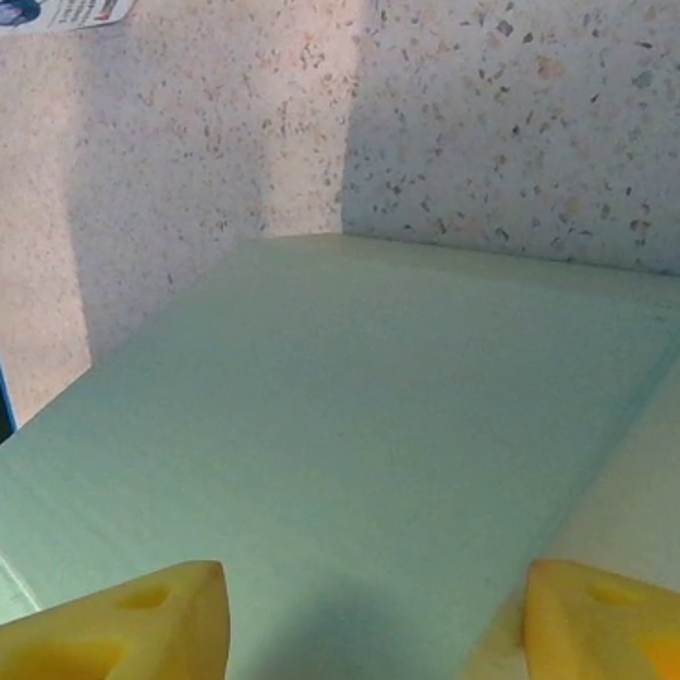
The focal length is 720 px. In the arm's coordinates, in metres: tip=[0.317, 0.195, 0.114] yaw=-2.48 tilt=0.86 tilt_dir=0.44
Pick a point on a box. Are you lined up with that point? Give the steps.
Box: at (371, 424)
Going straight down, the gripper lands at: (398, 584)
Gap right in the picture ≈ -0.027 m
Gap up in the picture ≈ 0.007 m
Picture right, in the arm's axes = (cos(yaw), sin(yaw)) = (cos(-2.48), sin(-2.48)) = (-0.789, -0.614)
Picture up, in the arm's axes = (-sin(yaw), cos(yaw)) = (0.614, -0.789)
Move = gap right × picture right + gap up × picture up = -0.027 × (-0.789, -0.614) + 0.007 × (0.614, -0.789) = (0.026, 0.011) m
Goal = tip + move = (0.317, 0.195) + (0.026, 0.011) = (0.343, 0.206) m
Length of the move = √(0.026² + 0.011²) = 0.028 m
Lined up (within 0.02 m)? 0.028 ≥ 0.02, so no
